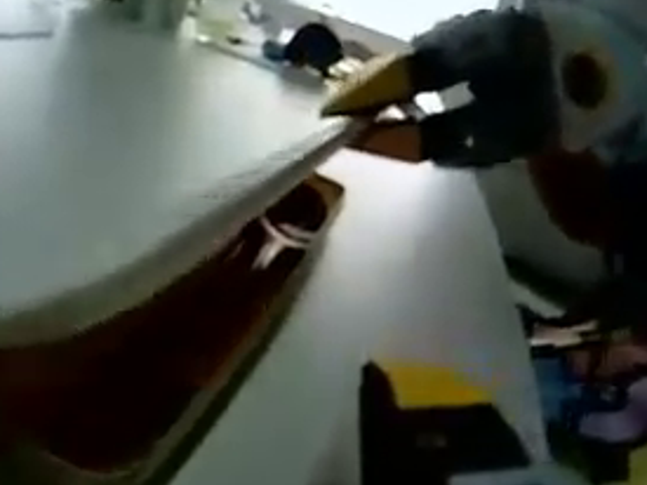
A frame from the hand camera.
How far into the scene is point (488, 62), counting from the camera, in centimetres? about 23.3 cm
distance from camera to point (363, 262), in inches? about 11.0 in
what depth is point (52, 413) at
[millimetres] about 113 mm
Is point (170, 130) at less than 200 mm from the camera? no
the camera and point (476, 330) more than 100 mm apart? yes
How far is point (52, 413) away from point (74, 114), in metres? about 0.274 m
